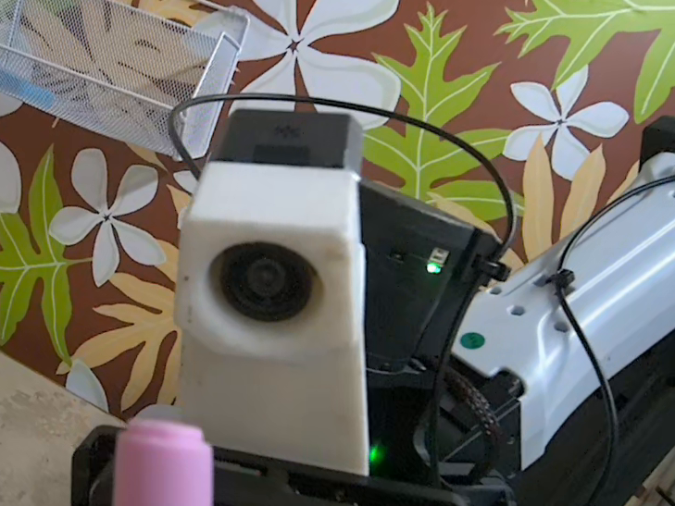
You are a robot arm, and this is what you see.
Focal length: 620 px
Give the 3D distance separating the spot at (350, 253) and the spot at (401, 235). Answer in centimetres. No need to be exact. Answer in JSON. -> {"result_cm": 11}
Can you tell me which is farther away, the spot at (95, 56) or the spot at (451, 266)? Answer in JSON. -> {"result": "spot at (95, 56)"}
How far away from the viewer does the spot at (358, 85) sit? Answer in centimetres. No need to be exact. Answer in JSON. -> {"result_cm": 67}
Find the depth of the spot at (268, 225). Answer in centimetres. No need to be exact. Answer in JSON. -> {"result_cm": 11}
